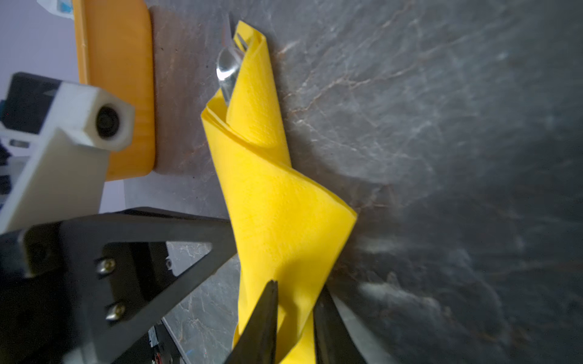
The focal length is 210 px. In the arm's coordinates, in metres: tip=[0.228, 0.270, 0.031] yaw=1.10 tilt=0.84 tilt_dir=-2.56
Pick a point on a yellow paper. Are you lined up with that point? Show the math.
Yellow paper: pixel (292, 221)
Going straight down, the gripper lands at: (292, 291)
Error right in the image ≈ -0.001 m
Error up in the image ≈ 0.030 m
Image right, in the arm's axes = (cos(yaw), sin(yaw)) = (cos(1.10), sin(1.10)) = (0.454, 0.891)
Image up, in the arm's axes = (-sin(yaw), cos(yaw)) = (-0.891, 0.454)
Move = error right · image right + error up · image up = -0.001 · (0.454, 0.891) + 0.030 · (-0.891, 0.454) = (-0.027, 0.013) m
Goal = tip + move = (0.228, 0.270) + (-0.027, 0.013) = (0.201, 0.283) m
Distance to move = √((-0.027)² + 0.013²) = 0.030 m
Lined up (within 0.02 m)? 0.030 ≥ 0.02, so no
